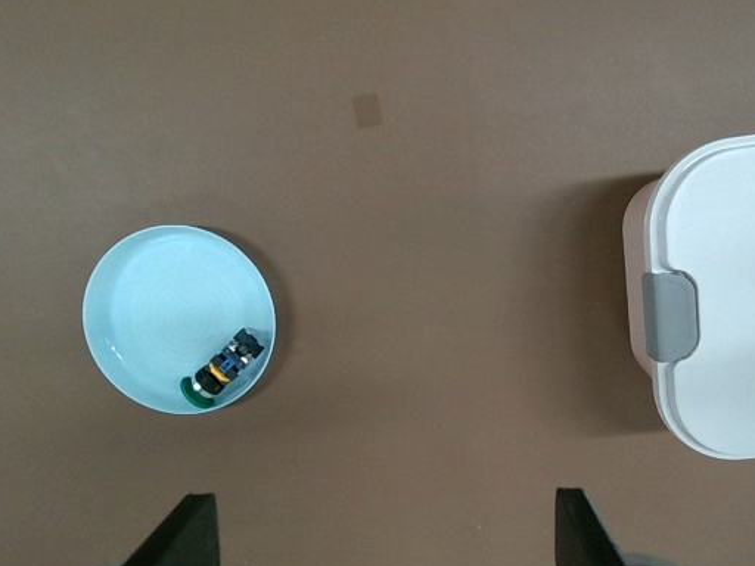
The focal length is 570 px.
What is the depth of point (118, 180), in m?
0.54
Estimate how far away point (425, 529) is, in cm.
59.6
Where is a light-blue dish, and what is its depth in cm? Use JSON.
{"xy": [174, 289], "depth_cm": 55.6}
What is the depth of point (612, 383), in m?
0.57
